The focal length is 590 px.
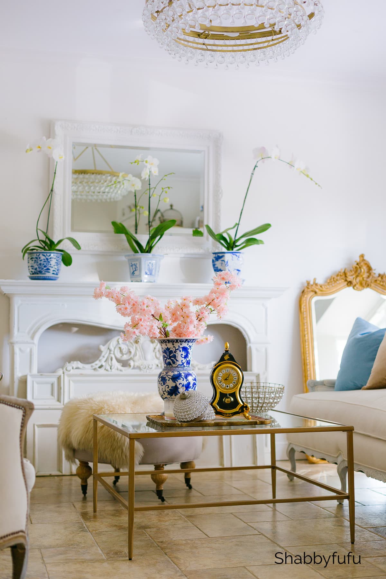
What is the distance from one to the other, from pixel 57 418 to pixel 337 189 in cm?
253

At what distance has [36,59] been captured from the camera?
3918 millimetres

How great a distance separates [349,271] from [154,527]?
248 cm

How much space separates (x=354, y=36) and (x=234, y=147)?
3.43 ft

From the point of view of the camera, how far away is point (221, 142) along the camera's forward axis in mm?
4129

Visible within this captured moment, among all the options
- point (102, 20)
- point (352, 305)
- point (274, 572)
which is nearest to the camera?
point (274, 572)

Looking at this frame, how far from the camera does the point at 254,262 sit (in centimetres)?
414

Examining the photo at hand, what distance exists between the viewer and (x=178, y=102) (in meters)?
4.12

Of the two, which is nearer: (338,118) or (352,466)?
(352,466)

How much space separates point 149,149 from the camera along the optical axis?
405cm

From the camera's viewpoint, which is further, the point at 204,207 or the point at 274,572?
the point at 204,207

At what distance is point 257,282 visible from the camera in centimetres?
413

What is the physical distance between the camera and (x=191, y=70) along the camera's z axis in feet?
13.6

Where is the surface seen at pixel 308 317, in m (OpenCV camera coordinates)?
(0.81, 0.19, 4.14)

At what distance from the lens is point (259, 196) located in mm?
4191

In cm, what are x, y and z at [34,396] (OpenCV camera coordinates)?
(-96, 65, 359)

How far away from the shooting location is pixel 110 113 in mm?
4012

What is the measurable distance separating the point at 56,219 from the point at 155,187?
696 millimetres

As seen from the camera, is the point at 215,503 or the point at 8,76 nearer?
the point at 215,503

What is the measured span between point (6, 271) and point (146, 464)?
1.69 m

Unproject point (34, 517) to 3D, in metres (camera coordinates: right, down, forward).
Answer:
(-0.70, 1.01, 2.61)

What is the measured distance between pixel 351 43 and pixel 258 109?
0.76m

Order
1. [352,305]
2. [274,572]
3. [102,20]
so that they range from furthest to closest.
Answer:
[352,305] > [102,20] > [274,572]
